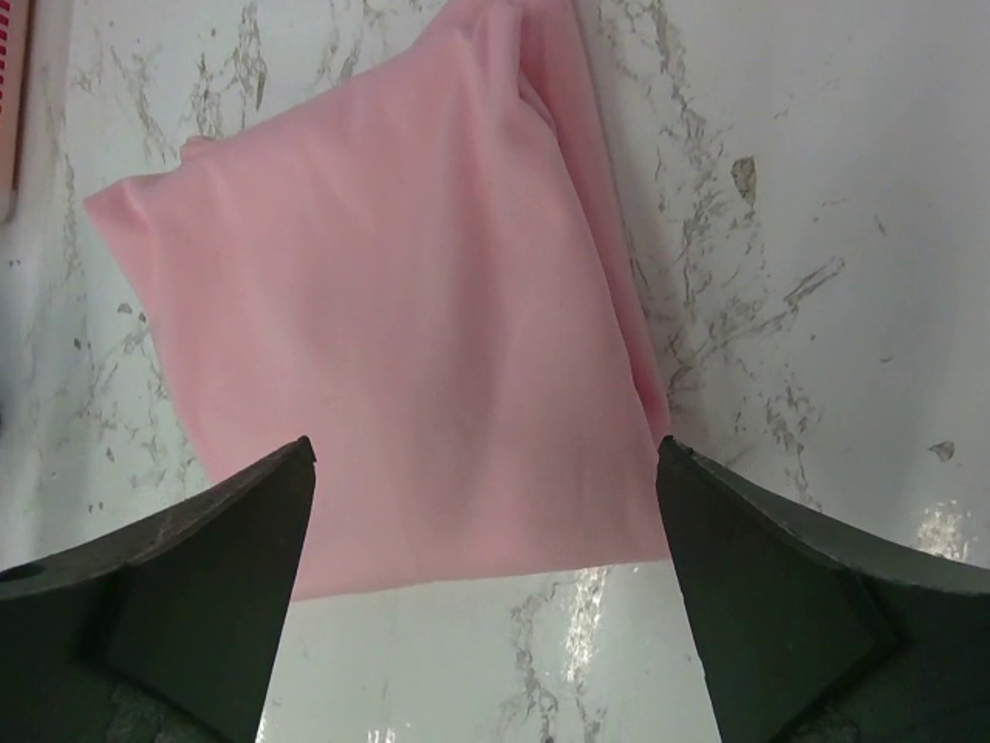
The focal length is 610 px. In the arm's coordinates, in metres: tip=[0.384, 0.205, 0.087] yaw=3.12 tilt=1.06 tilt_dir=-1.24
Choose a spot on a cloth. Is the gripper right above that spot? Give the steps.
Cloth: at (382, 274)
Going straight down, the gripper lands at: (560, 452)
Gap right in the picture ~ -0.064 m
Gap up in the picture ~ 0.063 m
Picture right, in the arm's axes = (cos(yaw), sin(yaw)) = (cos(3.12), sin(3.12)) = (-1.000, 0.022)
Picture up, in the arm's axes = (-sin(yaw), cos(yaw)) = (-0.022, -1.000)
Move = gap right * picture right + gap up * picture up = -0.064 * (-1.000, 0.022) + 0.063 * (-0.022, -1.000) = (0.063, -0.064) m
Target = tip + move = (0.384, 0.205) + (0.063, -0.064) = (0.447, 0.141) m
Length of the move = sqrt(0.063**2 + (-0.064)**2) = 0.090 m
Lined up (within 0.02 m)? 0.090 >= 0.02, so no
